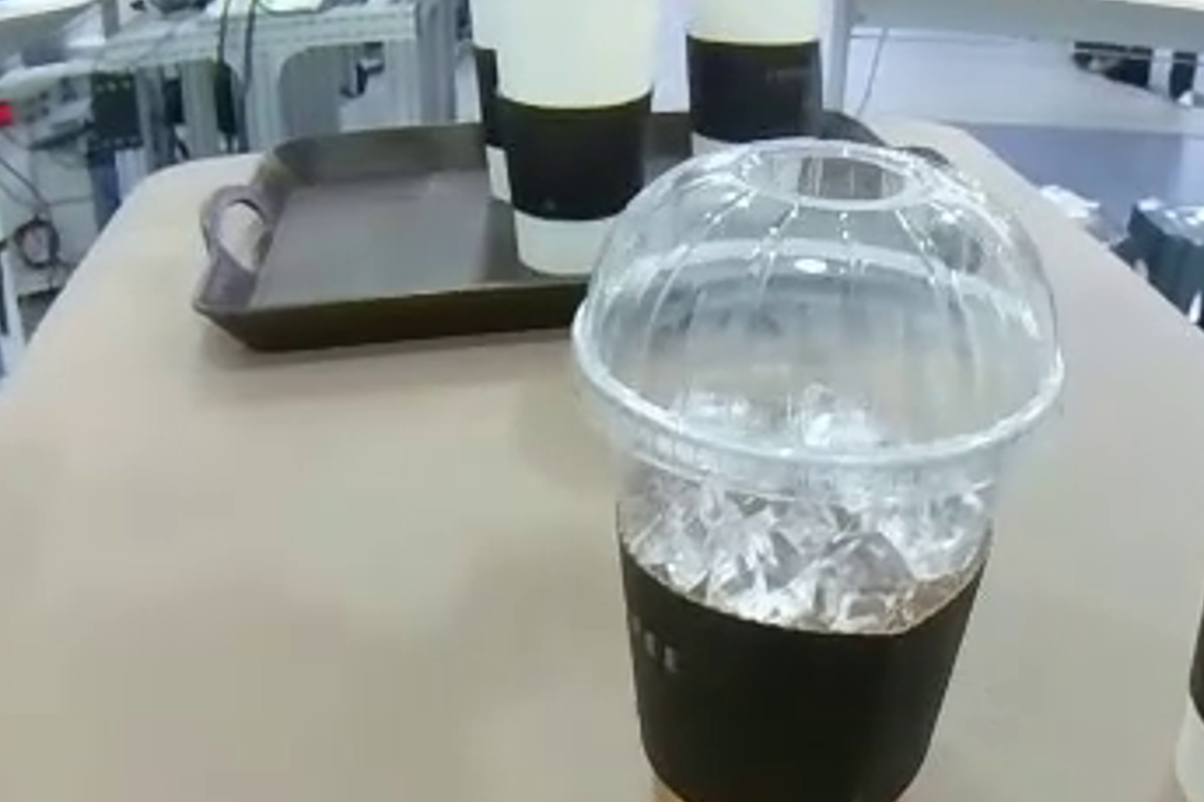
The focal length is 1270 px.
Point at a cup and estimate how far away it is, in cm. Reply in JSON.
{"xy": [813, 320], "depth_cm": 20.2}
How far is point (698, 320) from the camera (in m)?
0.203
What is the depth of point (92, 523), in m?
0.428
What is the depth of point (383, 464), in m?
0.471
